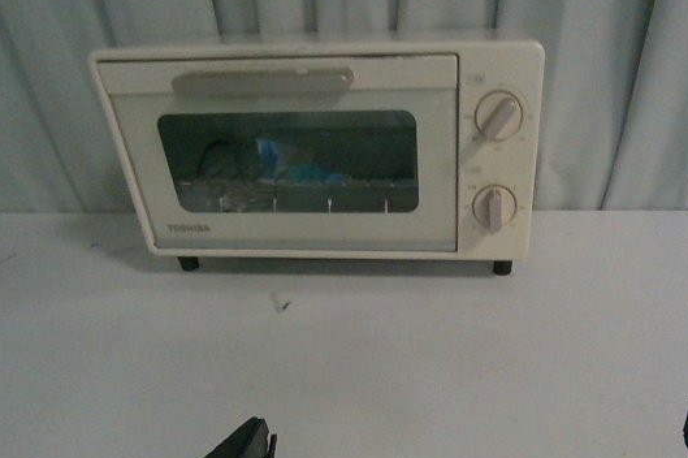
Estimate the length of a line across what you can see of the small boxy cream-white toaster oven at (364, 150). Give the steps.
Real size ≈ 38.4 cm
Opposite edges: (118, 149), (537, 152)
Size in the image = √((537 − 118)² + (152 − 149)²) = 419 px
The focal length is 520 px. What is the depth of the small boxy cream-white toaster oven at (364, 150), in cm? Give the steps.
Distance = focal length × real size / size in the image = 520 × 38.4 / 419 = 47.7 cm
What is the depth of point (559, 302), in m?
0.536
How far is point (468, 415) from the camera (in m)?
0.391
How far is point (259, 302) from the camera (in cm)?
53.1
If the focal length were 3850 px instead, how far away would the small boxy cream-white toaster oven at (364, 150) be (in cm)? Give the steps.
Distance = focal length × real size / size in the image = 3850 × 38.4 / 419 = 352.8 cm
